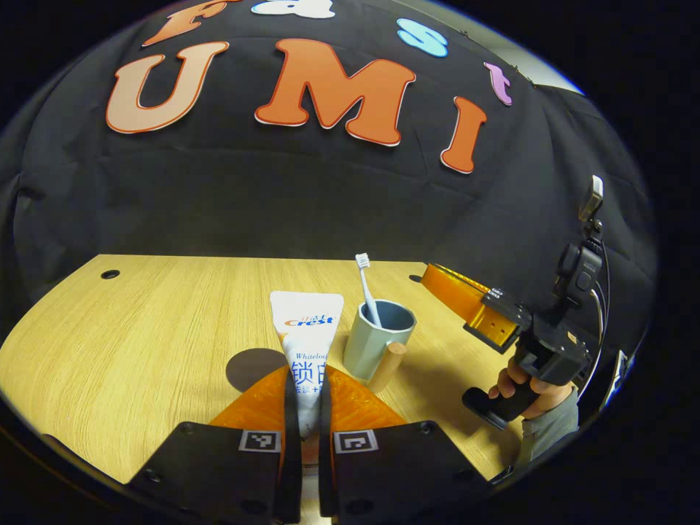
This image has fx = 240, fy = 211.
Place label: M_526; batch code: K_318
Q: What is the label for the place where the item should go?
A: M_526
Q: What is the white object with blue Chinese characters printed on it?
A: It is a tube of Crest toothpaste.
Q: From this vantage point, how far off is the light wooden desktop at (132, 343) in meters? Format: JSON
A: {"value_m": 0.233}
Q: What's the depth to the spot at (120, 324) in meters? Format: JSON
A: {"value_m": 0.251}
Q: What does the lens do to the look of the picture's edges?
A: The wide fisheye lens makes the scene look curved, with dark corners around it.
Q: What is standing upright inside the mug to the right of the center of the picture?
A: A toothbrush
